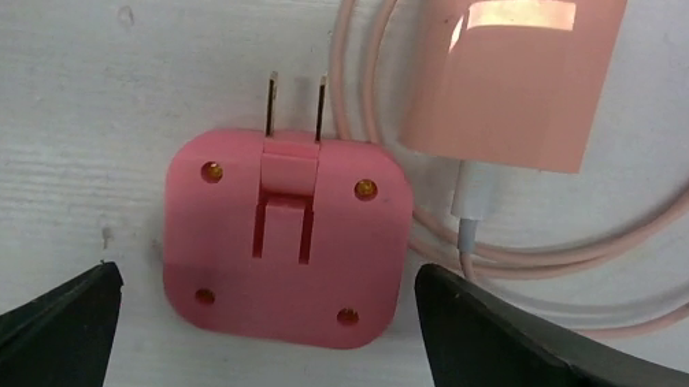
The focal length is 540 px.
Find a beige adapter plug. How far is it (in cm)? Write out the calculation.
Location: (515, 41)
Edge pixels: (423, 17), (612, 52)
Apparent span = sqrt((612 - 423)^2 + (52 - 17)^2) = 192 px
True span ≈ 4.1 cm
Distance = focal length * true span / apparent span = 540 * 4.1 / 192 = 11.5 cm
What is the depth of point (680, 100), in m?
0.142
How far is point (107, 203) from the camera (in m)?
0.162
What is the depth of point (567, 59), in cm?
11.7
